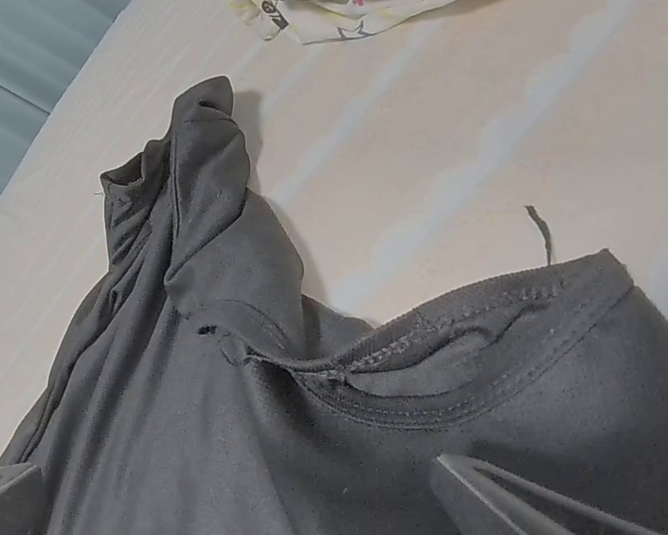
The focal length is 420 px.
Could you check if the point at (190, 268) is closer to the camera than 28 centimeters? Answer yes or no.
Yes.
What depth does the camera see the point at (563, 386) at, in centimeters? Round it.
11 centimeters.
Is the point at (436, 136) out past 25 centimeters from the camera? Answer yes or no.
No.
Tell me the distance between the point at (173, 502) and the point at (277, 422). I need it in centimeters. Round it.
8 centimeters.
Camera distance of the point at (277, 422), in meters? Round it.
0.14 meters.
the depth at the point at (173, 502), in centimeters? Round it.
17 centimeters.
